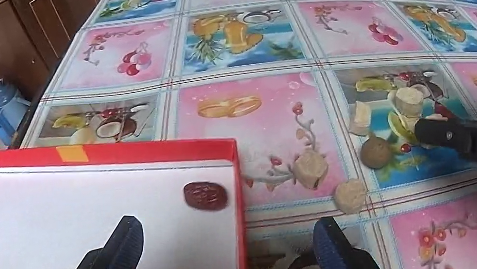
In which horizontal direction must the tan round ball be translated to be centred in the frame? left
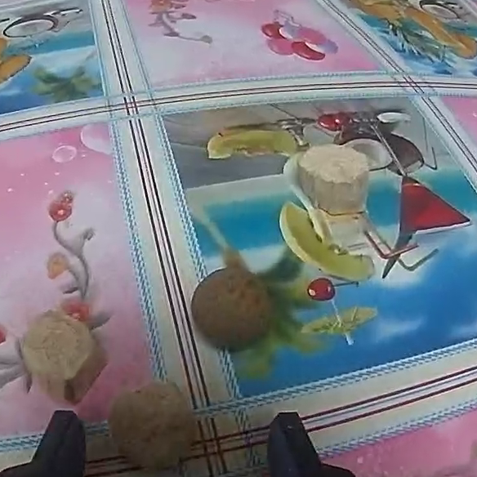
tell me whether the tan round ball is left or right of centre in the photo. left
